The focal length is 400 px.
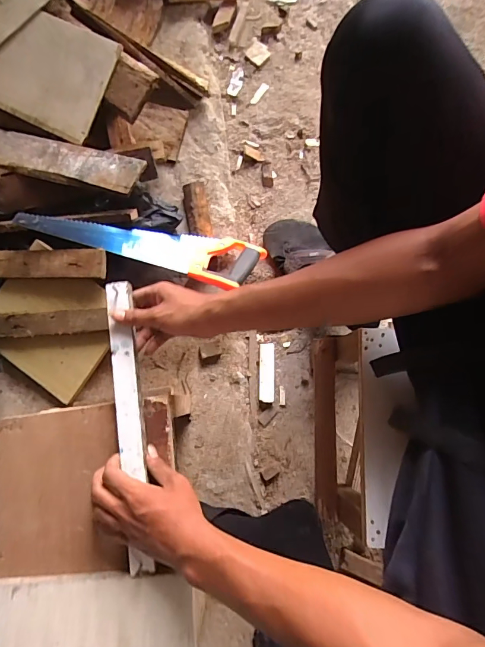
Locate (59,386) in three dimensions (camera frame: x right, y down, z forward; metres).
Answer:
(-0.322, 0.111, 0.710)

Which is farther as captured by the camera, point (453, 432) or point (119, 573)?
point (119, 573)

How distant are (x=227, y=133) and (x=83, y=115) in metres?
0.29

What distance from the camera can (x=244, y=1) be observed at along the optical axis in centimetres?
91.5

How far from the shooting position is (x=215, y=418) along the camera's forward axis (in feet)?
2.38

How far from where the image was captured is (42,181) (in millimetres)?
732

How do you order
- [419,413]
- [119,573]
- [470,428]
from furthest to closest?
[119,573], [419,413], [470,428]

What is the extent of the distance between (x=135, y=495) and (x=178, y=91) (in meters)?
0.76

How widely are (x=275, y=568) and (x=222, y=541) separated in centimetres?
6.4

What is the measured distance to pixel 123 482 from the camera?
441mm

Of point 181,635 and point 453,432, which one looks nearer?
point 453,432

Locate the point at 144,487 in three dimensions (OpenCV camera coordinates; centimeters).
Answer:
(-10.6, 17.8, 44.0)

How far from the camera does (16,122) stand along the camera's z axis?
0.79 metres

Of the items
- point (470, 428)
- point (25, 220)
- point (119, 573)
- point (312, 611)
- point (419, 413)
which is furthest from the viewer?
point (25, 220)

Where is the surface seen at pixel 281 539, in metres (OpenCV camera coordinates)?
(0.060, 0.327, 0.612)

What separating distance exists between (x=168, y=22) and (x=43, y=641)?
1093 mm

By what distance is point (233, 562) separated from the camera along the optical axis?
14.90 inches

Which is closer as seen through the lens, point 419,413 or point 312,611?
point 312,611

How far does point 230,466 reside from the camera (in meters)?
0.71

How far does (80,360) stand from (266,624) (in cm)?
51.3

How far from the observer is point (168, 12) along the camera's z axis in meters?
0.86

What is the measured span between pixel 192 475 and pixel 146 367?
0.681 feet

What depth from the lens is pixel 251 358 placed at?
77.3 centimetres
